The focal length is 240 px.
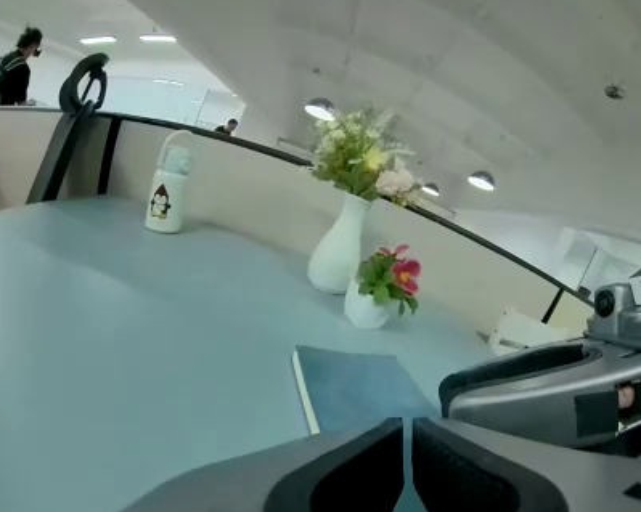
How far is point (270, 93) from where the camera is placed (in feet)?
14.526

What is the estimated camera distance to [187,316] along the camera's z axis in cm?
29.3

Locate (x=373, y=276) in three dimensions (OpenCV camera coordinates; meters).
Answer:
(0.076, 0.030, 0.350)

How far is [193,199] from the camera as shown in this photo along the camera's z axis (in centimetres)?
74.2

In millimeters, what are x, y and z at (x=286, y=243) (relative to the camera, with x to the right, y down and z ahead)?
(-99, -38, 744)

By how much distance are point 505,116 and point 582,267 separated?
2942mm

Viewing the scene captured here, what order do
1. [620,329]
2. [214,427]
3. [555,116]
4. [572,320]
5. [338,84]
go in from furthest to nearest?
[338,84]
[555,116]
[572,320]
[214,427]
[620,329]

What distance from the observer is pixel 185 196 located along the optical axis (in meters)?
0.564

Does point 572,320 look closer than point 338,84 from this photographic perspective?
Yes

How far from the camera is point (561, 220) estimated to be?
2.654m

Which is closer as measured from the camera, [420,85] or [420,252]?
[420,252]

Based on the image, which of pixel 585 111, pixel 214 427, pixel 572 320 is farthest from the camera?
pixel 585 111

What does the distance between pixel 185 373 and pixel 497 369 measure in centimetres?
25.5

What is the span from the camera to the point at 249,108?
4552 mm

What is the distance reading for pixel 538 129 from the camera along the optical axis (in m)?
2.758

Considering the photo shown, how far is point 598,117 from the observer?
5.836 feet

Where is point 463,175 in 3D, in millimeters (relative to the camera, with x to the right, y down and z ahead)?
(2925, -1864, 4575)

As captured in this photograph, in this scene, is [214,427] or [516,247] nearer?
[214,427]

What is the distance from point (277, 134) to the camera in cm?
481.1

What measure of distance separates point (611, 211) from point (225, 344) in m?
4.379

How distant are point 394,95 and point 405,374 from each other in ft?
16.799

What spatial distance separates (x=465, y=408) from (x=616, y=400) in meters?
0.066

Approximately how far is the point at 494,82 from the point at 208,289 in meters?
4.314
